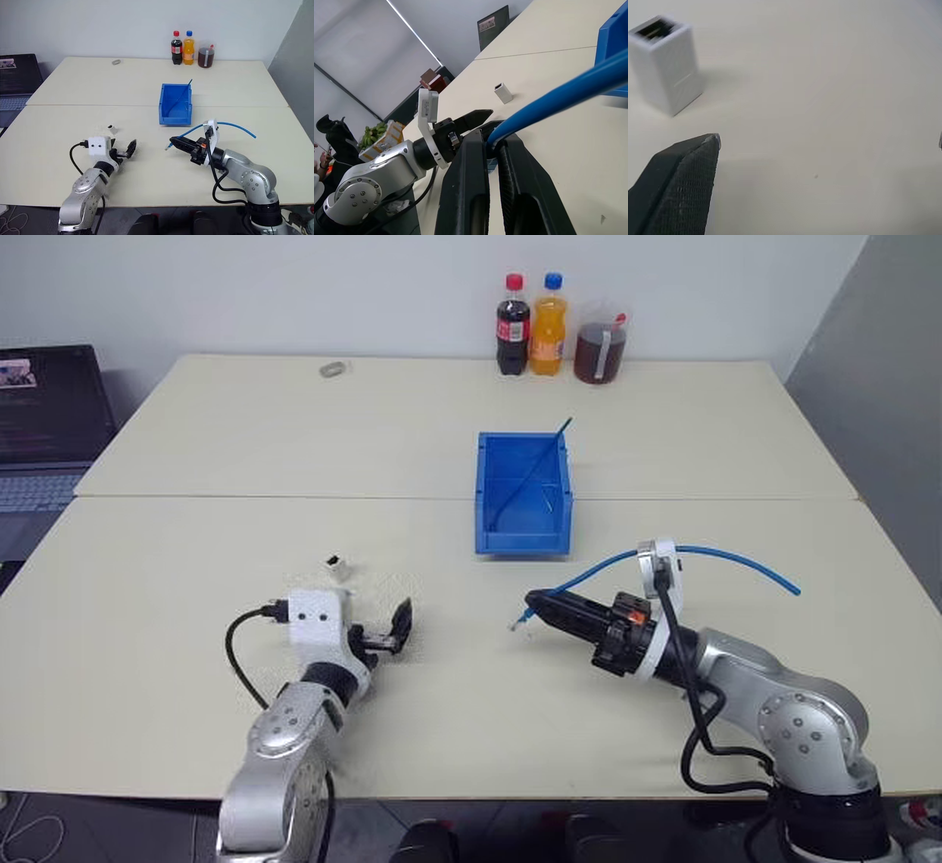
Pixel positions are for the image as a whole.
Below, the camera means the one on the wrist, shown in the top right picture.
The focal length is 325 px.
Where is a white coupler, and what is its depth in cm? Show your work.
Pixel: (664, 65)
Edge pixels: (650, 19), (684, 107)
Apparent size = sqrt((684 - 650)^2 + (107 - 19)^2) = 94 px
Real size: about 4.0 cm
Distance from the camera = focal length * real size / apparent size = 325 * 4.0 / 94 = 13.8 cm
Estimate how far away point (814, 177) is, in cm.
12.7
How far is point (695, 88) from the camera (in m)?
0.15
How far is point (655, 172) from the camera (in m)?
0.07
